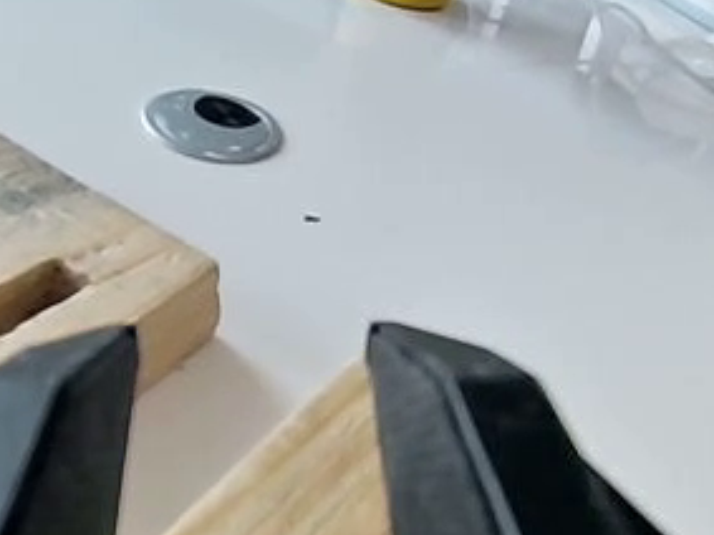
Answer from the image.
Could you estimate how far the metal grommet is from the camera? I need it in cm. A rough figure will do. Answer in a sentence.
The camera sees the metal grommet at a depth of 32 cm.

From where this photo was taken, how far away is point (61,397)? I need it in cm. A rough figure will do. Answer in a sentence.
The estimated depth of point (61,397) from the camera is 7 cm.

